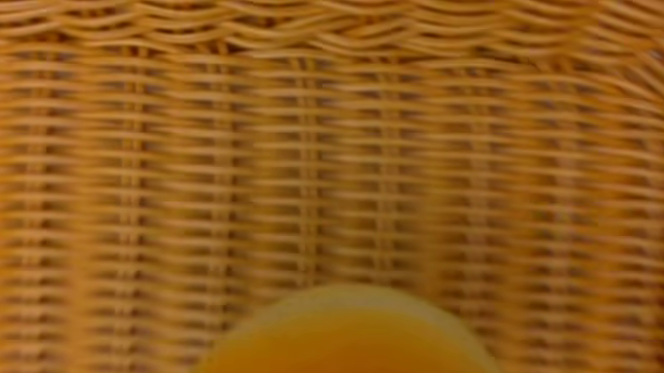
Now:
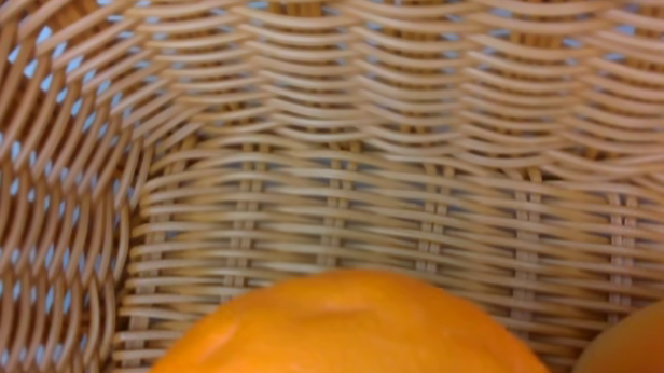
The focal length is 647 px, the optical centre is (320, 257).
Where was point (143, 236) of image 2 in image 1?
out of view
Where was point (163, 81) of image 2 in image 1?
out of view
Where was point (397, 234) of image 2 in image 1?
[105, 119]
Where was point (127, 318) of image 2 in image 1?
out of view
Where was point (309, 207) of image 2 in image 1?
[18, 103]
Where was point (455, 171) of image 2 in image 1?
[154, 54]
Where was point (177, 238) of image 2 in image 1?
out of view
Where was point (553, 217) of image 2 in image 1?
[247, 88]
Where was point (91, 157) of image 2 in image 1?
out of view
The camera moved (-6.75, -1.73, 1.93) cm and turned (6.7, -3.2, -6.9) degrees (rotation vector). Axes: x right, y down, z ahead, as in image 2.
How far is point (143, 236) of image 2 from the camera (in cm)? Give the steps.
In image 1: out of view, so can't triangulate
Estimated depth ≈ 18.0 cm
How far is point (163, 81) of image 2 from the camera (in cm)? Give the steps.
In image 1: out of view, so can't triangulate
Estimated depth ≈ 16.4 cm
